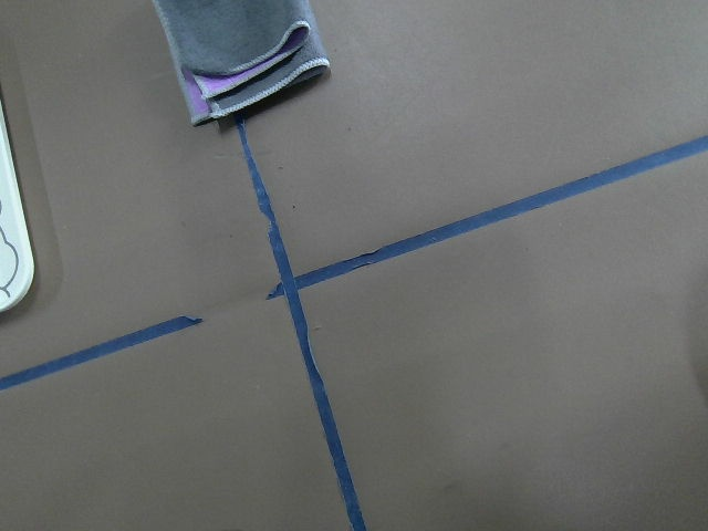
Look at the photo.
depth of the surface at (48, 300)
Round it.
16 inches
depth of the surface at (541, 356)
Round it.
14 inches
depth of the surface at (306, 71)
Round it.
16 inches
depth of the surface at (17, 19)
Round it.
18 inches
depth of the surface at (391, 64)
Round it.
16 inches
depth of the surface at (96, 190)
Round it.
17 inches
Guess how far the surface at (582, 62) is from the lens. Round it.
15 inches
